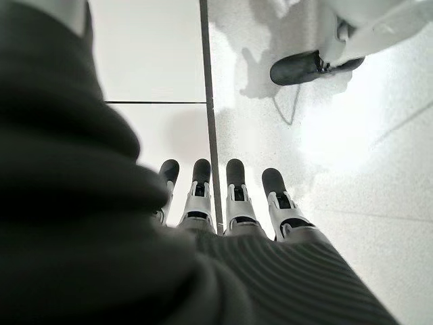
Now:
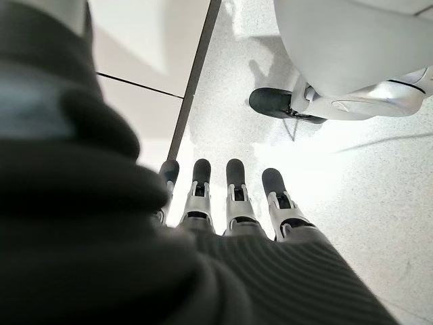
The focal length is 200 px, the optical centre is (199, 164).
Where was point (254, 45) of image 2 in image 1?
[254, 24]
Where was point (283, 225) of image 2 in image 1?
on the gripper
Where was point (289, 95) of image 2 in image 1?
[313, 53]
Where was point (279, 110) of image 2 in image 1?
[307, 73]
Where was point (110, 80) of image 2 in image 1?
[139, 106]
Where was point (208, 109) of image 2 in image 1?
[231, 105]
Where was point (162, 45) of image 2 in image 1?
[171, 58]
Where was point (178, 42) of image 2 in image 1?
[183, 51]
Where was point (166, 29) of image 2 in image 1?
[170, 43]
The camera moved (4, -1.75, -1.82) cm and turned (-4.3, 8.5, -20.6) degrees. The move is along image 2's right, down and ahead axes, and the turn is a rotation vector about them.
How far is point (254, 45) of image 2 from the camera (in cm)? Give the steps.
Match in image 1: (254, 24)
Lens distortion: small
Without the rotation = (254, 24) rotated by (4.3, -8.5, 20.6) degrees = (274, 32)
Parallax in x = 274 − 254 = 20 px
Pixels from centre = 274 − 199 = 75 px
Depth = (focal length × move right − pixels from centre × move ahead) ÷ parallax = (200 × 4 − 75 × (-1.82)) ÷ 20 = (800 − (-136.5)) ÷ 20 = 936.5 ÷ 20 = 46.8 cm
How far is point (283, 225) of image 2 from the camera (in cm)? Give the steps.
Match in image 1: it moves with the camera, so can't triangulate
Depth by eye ≈ 8.9 cm
